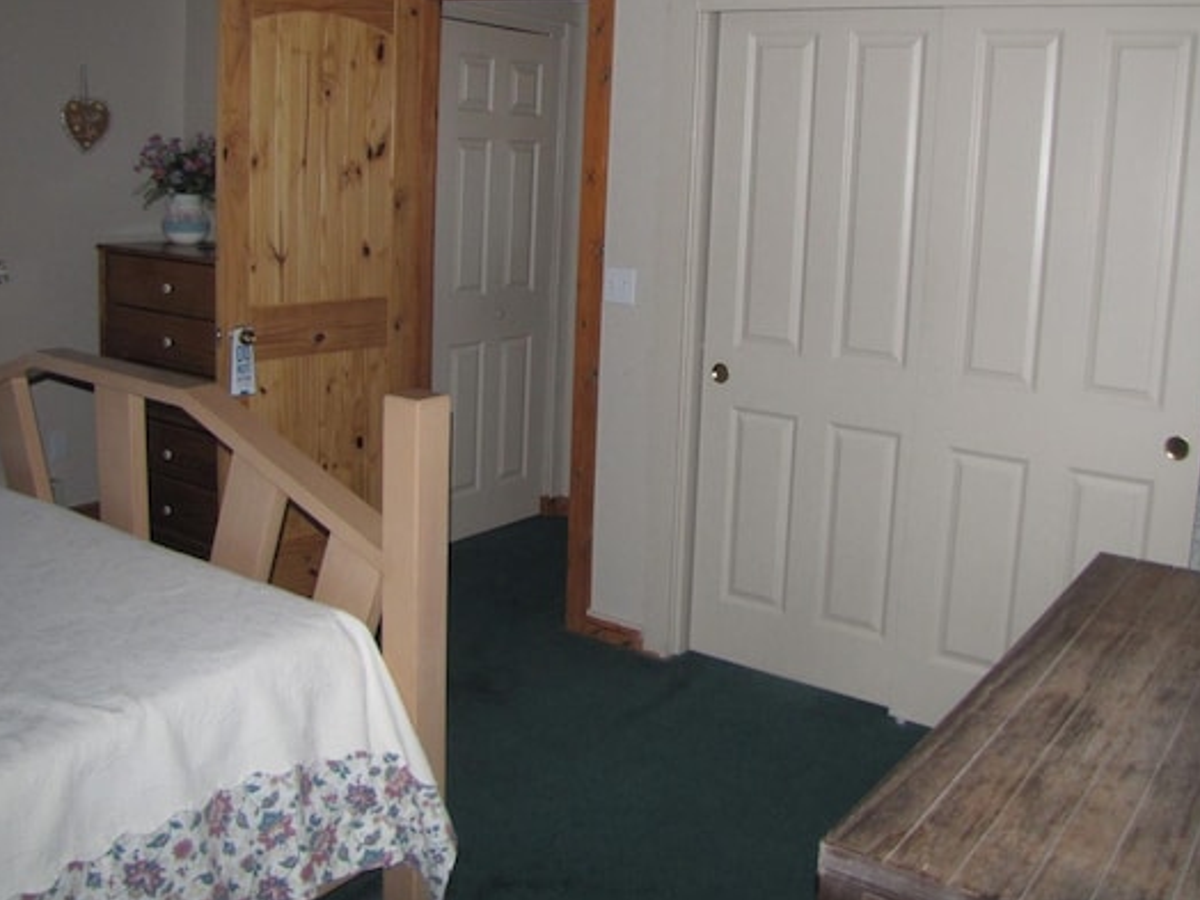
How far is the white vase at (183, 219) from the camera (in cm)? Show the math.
Edges: (186, 193), (186, 245)
True size ≈ 18.4 cm
Size in the image = 245 - 193 = 52 px
Focal length ≈ 1190 px
Depth = focal length * true size / size in the image = 1190 * 18.4 / 52 = 421.1 cm
